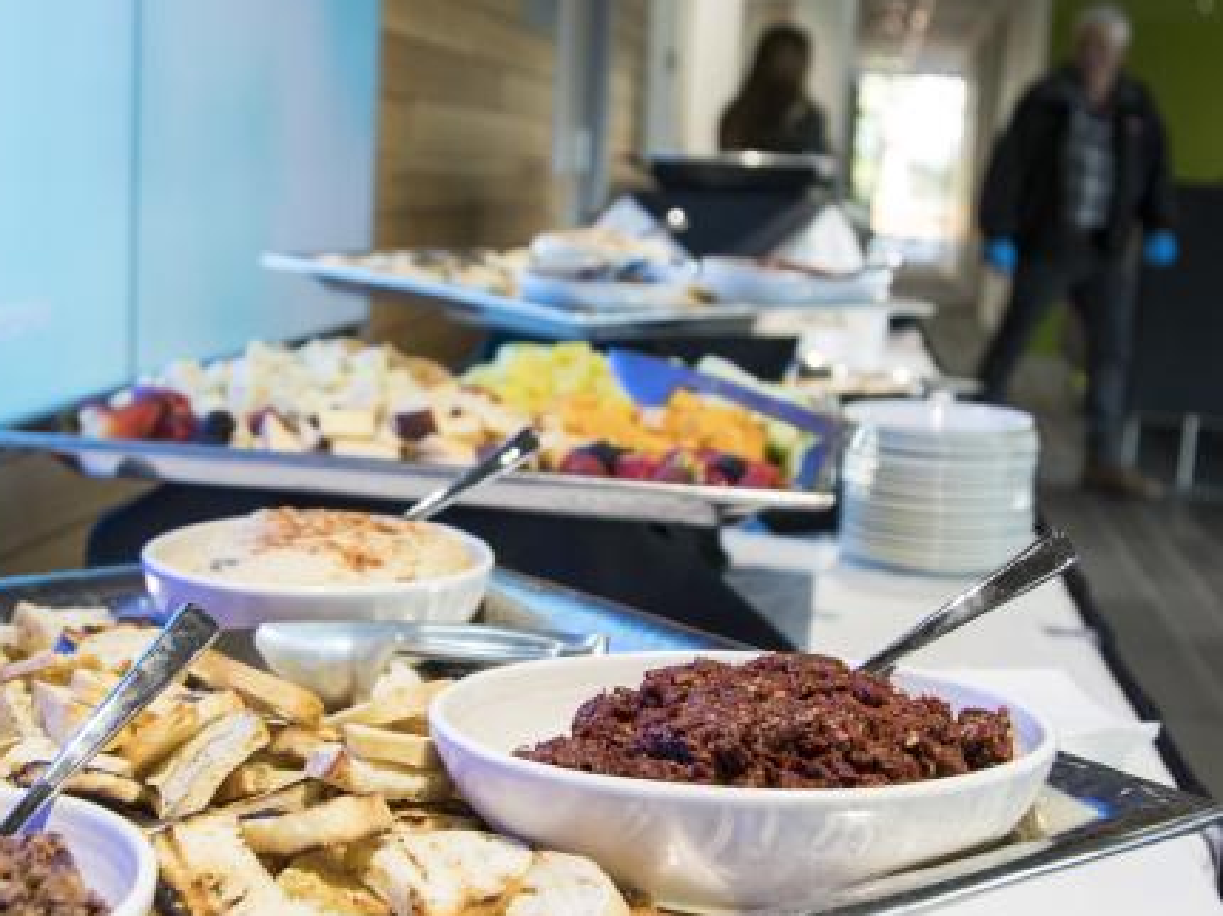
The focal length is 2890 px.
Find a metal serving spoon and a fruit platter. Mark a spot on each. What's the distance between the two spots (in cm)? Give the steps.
Metal serving spoon: pixel (120, 706), depth ~ 102.0 cm
Fruit platter: pixel (439, 430), depth ~ 161.9 cm
Offset across the image ~ 15.5 cm
Depth offset = 161.9 - 102.0 = 59.9 cm
Straight-line distance = sqrt(offset across the image**2 + depth offset**2) = sqrt(15.5**2 + 59.9**2) = 61.9 cm
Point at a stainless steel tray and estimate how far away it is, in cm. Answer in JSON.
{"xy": [405, 482], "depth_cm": 147.9}
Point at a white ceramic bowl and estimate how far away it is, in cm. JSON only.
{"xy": [715, 817], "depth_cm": 98.9}
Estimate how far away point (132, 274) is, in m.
2.075
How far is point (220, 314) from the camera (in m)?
2.355
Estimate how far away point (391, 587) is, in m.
1.211
